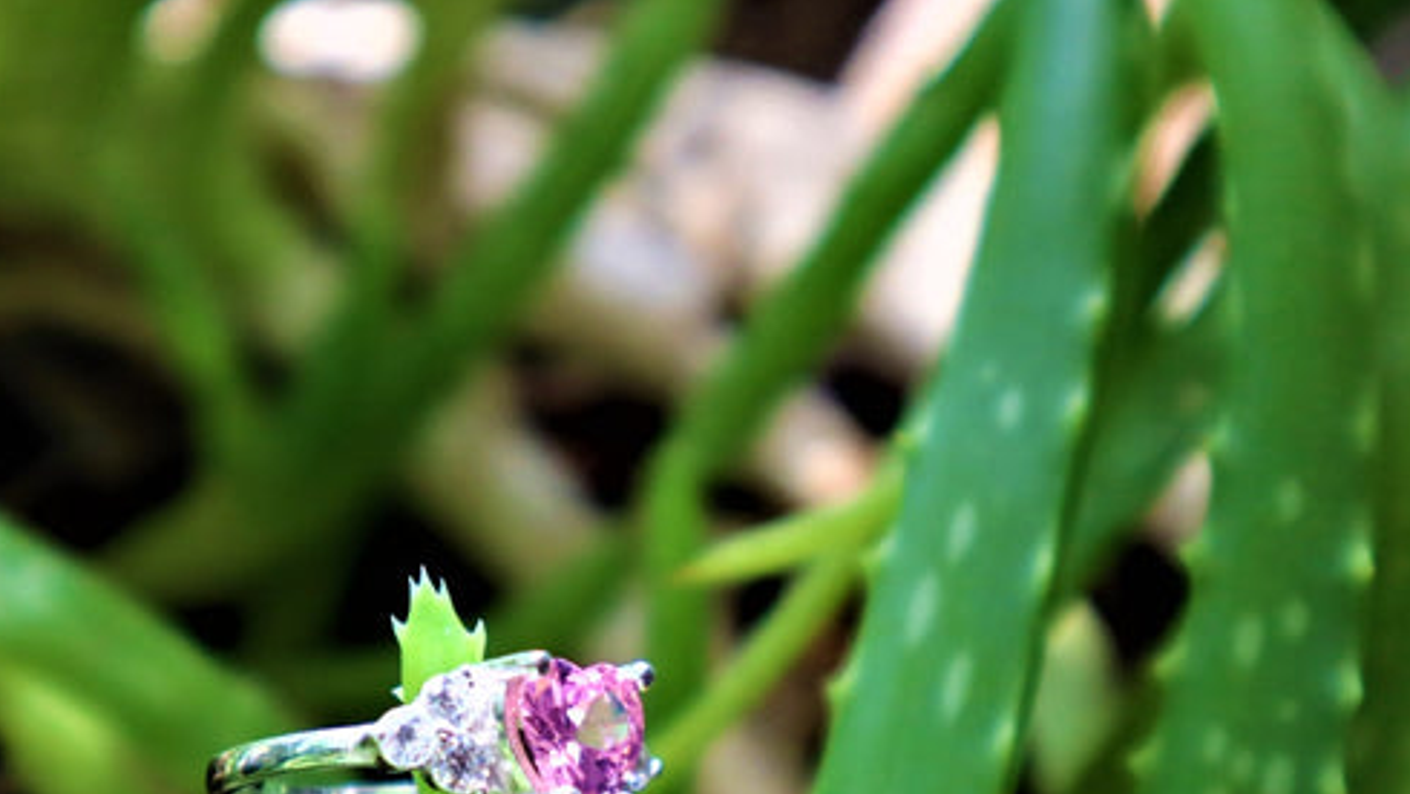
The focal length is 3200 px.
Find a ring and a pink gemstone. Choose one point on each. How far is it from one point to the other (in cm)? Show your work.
Ring: pixel (467, 752), depth ≈ 14.6 cm
Pink gemstone: pixel (579, 735), depth ≈ 15.2 cm
Offset across the image ≈ 0.5 cm
Depth offset = 15.2 - 14.6 = 0.6 cm
Straight-line distance = √(offset across the image² + depth offset²) = √(0.5² + 0.6²) = 0.8 cm
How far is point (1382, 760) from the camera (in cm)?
20.5
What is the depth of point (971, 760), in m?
0.188
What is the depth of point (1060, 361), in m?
0.196
